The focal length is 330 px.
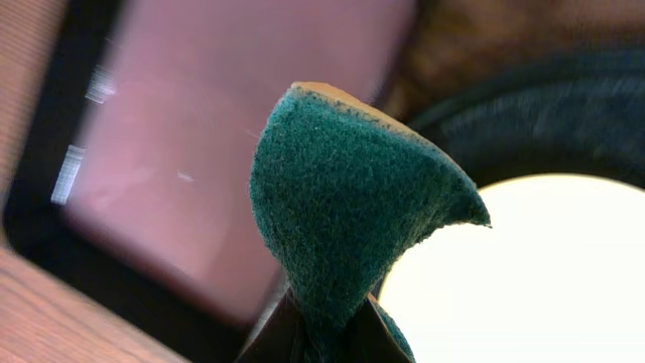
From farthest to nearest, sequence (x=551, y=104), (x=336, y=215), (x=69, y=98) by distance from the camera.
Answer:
(x=69, y=98) → (x=551, y=104) → (x=336, y=215)

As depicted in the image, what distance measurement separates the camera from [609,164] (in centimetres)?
18.5

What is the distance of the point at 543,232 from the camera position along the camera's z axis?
19.5cm

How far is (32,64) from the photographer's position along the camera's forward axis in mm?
241

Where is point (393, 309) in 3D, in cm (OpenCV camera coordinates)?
(4.6, 8.4, 21.7)

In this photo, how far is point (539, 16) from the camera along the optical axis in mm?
183

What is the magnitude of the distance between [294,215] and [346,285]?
0.019 meters

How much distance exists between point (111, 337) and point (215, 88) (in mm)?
220

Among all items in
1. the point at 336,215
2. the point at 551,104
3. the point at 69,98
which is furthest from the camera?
the point at 69,98

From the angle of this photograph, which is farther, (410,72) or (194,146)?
(194,146)

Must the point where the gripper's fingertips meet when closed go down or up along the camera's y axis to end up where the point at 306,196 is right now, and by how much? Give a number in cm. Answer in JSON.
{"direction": "up", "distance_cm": 3.1}

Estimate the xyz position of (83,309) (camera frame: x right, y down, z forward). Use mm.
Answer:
(-198, 104, 266)

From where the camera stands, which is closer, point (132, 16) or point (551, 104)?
point (551, 104)

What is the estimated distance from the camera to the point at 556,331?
0.203m

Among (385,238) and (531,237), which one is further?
(531,237)

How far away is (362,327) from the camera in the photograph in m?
0.066

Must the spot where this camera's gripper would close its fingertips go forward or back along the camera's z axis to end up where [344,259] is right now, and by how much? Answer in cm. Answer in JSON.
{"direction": "back", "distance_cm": 2.4}

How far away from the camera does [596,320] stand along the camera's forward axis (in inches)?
7.79

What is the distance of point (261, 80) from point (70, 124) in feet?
0.442

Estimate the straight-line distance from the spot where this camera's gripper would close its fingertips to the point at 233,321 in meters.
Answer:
0.175

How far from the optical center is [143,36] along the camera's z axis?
0.223 metres

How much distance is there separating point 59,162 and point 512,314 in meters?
0.321

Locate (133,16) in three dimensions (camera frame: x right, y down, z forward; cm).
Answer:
(-12.9, -11.2, 21.9)

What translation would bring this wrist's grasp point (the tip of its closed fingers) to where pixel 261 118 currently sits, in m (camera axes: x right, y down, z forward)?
(-0.041, -0.076, 0.122)

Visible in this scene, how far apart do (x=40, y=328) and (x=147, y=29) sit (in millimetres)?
264

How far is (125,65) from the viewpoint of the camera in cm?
22.7

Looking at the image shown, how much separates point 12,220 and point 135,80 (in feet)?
0.406
